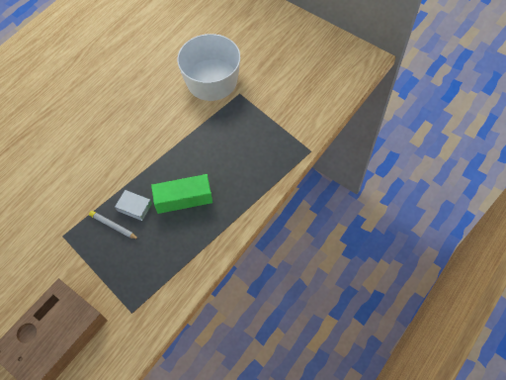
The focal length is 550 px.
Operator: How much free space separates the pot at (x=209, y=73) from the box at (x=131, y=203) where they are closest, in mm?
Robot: approximately 257 millimetres
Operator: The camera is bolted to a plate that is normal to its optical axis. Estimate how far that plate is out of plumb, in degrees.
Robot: approximately 62 deg
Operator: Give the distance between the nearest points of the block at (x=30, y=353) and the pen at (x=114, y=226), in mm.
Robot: approximately 131 millimetres
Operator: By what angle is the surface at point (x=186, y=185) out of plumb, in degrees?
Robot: approximately 90 deg
